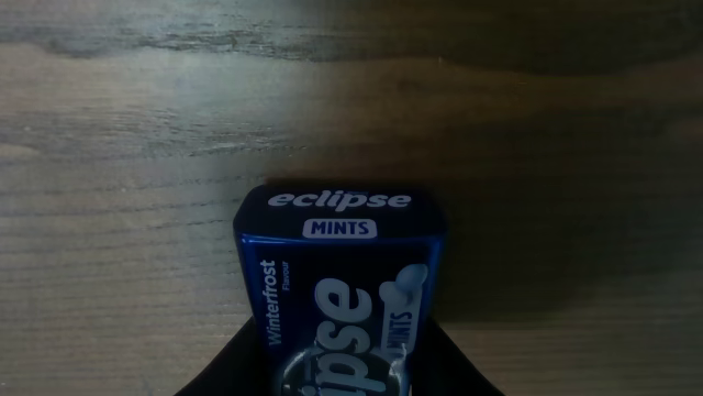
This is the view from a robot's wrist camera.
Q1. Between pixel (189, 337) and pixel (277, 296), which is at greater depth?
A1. pixel (189, 337)

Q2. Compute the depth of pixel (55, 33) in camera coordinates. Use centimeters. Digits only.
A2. 6.7

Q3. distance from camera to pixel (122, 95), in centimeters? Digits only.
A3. 7.3

